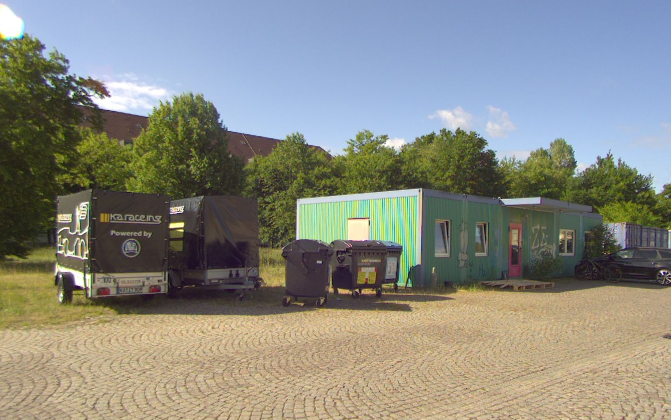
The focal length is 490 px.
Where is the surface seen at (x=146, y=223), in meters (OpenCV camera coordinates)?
(-3.91, 0.26, 10.15)

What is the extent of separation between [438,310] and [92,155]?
4239 centimetres

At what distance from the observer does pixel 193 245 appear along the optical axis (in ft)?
37.1

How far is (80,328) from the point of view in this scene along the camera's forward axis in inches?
295

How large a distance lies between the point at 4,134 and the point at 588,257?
27.1 metres

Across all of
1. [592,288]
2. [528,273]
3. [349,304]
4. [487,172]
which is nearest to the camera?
[349,304]

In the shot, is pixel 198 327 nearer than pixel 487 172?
Yes

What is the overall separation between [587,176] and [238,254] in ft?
239

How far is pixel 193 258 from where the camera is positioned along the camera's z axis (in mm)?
11345

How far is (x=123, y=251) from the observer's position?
9.84 metres

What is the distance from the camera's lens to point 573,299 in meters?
13.0

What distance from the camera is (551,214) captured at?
22207 millimetres

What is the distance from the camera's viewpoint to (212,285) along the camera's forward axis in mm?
11576

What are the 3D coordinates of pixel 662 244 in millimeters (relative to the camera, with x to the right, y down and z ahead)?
(21175, 2159, 32644)

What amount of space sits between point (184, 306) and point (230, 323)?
238 cm

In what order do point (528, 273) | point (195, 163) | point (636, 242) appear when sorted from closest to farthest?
1. point (528, 273)
2. point (636, 242)
3. point (195, 163)

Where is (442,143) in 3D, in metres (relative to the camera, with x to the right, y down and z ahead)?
(11.84, -7.07, 55.98)

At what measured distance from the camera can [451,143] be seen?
53.8 metres

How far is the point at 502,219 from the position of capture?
62.2 feet

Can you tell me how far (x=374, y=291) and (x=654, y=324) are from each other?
6.15 metres

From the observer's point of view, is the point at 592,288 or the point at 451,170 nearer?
the point at 592,288

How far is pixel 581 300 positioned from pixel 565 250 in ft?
38.0
